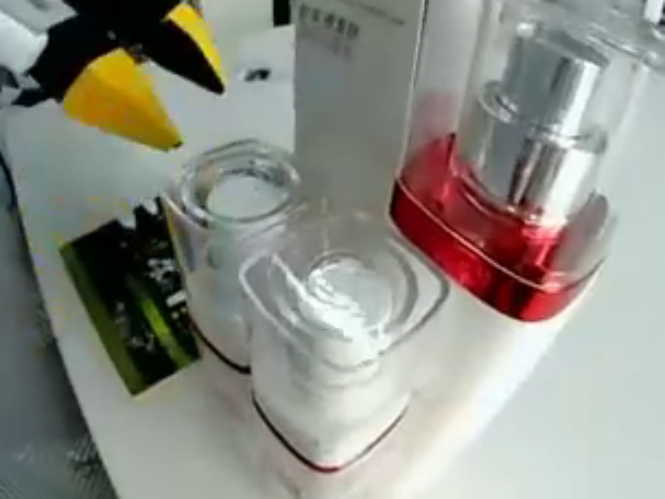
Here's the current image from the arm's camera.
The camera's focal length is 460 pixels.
**Question:** Could you estimate how far the spot at <622, 263> is from the camera? No need to be exact.
**Answer:** 264 mm

**Question:** Report the point-to-point distance between the spot at <609, 165> and the spot at <622, 285>. No need to be exact.
**Answer:** 157 mm

**Question:** How far into the scene is the spot at <561, 438>, counting from the camera? No need to be exact.
**Answer:** 177 mm

**Question:** How far off is the spot at <609, 165> from whoever took this picture? No need to be exact.
**Answer:** 355 mm

**Question:** When you look at this photo, can you tell me which of the two, the spot at <215, 250> or the spot at <622, 285>, is positioned farther away from the camera that took it?
**Answer:** the spot at <622, 285>

**Question:** The spot at <582, 432> is how far from the camera? No need to be exact.
**Answer:** 179 mm

**Question:** Next, the distance between the spot at <215, 250> and the spot at <517, 296>. No need to be exact.
**Answer:** 54 mm

**Question:** What's the distance to the spot at <517, 296> from the camera position? No need to be exact.
**Answer:** 70 mm

